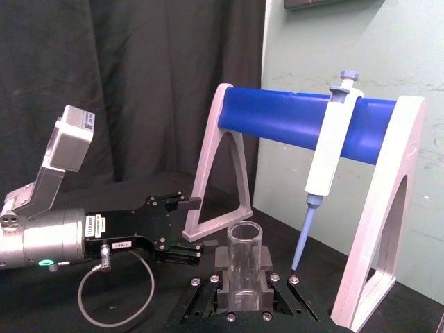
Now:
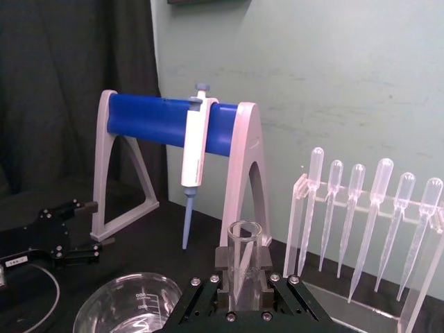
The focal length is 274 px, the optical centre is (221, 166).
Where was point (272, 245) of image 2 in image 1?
[394, 288]
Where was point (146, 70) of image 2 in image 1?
[250, 76]
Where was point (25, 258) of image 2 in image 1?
[129, 243]
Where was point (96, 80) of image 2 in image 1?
[203, 82]
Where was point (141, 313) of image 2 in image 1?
out of view
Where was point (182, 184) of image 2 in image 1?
[307, 190]
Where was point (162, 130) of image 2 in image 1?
[284, 128]
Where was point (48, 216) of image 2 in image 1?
[154, 203]
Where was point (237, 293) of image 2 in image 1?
moved
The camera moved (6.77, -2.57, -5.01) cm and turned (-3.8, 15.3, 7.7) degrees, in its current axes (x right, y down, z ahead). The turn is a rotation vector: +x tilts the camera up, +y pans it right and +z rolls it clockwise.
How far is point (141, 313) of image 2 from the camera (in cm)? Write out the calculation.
Match in image 1: out of view, so can't triangulate
Depth by eye ≈ 30.3 cm
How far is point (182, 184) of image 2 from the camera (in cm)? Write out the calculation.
Match in image 1: (307, 190)
Lens distortion: small
With the camera's turn undone = (307, 190) rotated by (3.8, -15.3, -7.7) degrees = (232, 165)
Shift in x = 232 - 182 = 50 px
Pixels from centre = 232 - 221 = 11 px
Depth = (focal length × move right - pixels from centre × move ahead) / shift = (274 × 6.77 - 11 × (-5.01)) / 50 = (1854.98 - (-55.11)) / 50 = 1910.09 / 50 = 38.2 cm
